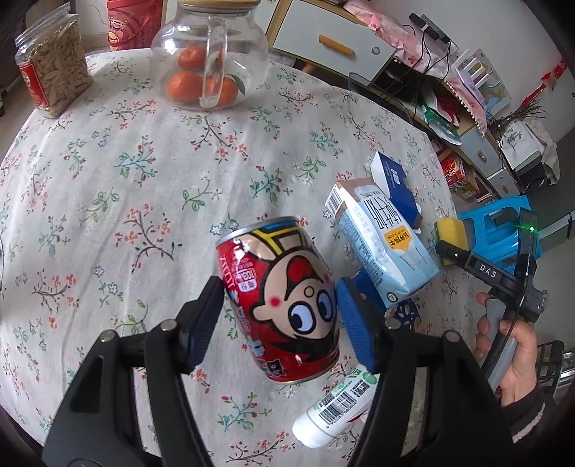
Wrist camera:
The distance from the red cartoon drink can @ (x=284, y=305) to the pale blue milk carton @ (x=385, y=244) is 11.3 centimeters.
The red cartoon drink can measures 5.2 centimeters across.
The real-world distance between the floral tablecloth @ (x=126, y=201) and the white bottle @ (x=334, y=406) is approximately 23.1 centimeters.
